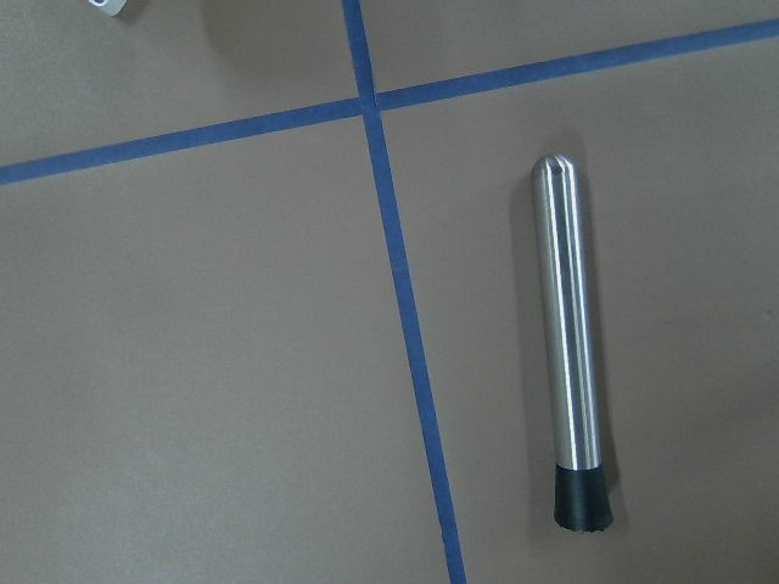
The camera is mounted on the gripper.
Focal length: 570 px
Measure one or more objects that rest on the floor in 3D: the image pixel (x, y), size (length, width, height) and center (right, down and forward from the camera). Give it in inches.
- silver metal muddler: [581, 492]; [8.2, 1.1, 0.9]; [4.0, 1.2, 12.6] in

